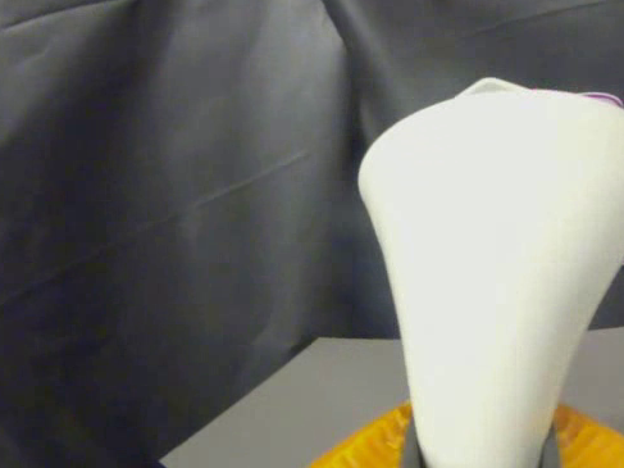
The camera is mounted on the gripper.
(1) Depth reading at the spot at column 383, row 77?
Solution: Close to 61.1 centimeters.
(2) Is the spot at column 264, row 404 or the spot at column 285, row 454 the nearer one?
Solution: The spot at column 285, row 454 is closest.
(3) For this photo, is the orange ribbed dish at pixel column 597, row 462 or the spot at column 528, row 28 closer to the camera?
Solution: Going with the orange ribbed dish at pixel column 597, row 462.
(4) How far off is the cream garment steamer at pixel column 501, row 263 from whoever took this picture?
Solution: About 9.5 centimeters from the camera.
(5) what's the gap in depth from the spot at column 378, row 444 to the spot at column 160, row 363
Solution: Just about 54.9 centimeters.
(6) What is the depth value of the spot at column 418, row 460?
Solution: Depth: 9.7 centimeters.
